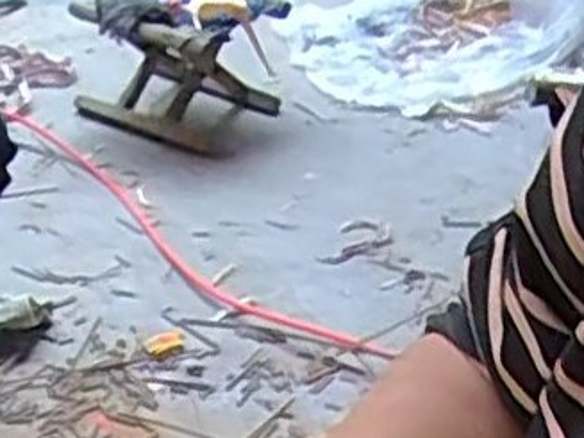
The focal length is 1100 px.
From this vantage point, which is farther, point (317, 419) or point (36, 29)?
point (36, 29)

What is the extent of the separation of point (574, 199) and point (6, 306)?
102.8 cm

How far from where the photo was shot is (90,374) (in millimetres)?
1191

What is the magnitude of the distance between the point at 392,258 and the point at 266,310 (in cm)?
20.4

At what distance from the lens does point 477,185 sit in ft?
5.200

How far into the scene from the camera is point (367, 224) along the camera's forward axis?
151.3 centimetres

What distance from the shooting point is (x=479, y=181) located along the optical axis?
1585 mm

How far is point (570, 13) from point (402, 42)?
1.058 ft

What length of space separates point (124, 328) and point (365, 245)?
1.171 feet

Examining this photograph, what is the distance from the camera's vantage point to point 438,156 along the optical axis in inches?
66.24

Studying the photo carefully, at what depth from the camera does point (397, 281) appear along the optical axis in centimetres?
139.9

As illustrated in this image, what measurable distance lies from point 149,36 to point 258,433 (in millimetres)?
749

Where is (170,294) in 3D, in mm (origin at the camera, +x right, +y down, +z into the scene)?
(-149, 92, 1342)

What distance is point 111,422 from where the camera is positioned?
3.707 feet

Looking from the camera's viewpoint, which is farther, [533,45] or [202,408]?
[533,45]

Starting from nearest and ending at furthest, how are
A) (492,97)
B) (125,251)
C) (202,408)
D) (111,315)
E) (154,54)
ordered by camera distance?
(202,408)
(111,315)
(125,251)
(154,54)
(492,97)

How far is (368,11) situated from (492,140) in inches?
21.42

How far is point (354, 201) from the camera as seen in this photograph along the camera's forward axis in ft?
5.132

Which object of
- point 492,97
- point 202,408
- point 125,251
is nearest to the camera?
point 202,408

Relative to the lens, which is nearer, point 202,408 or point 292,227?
point 202,408

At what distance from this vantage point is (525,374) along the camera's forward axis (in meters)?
0.334

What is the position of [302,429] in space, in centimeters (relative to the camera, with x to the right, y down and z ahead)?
(1.1, 22.3, 116.4)

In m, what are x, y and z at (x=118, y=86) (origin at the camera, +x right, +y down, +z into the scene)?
(-0.285, -0.218, 1.791)
